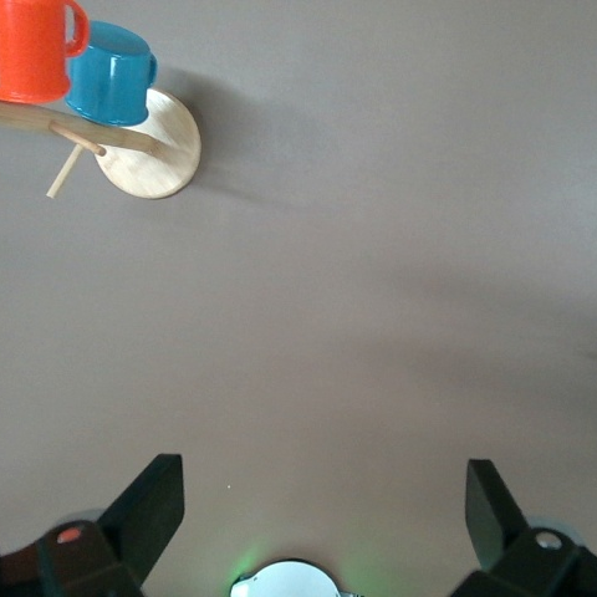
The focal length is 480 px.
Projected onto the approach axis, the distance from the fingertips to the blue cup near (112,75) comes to 12 inches.
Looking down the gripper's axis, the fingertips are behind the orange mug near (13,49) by 6 inches.
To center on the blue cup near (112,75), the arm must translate left.
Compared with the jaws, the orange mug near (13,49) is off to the left.
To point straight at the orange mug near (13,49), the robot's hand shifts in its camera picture up.
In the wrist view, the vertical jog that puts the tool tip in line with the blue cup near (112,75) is 10 inches up.
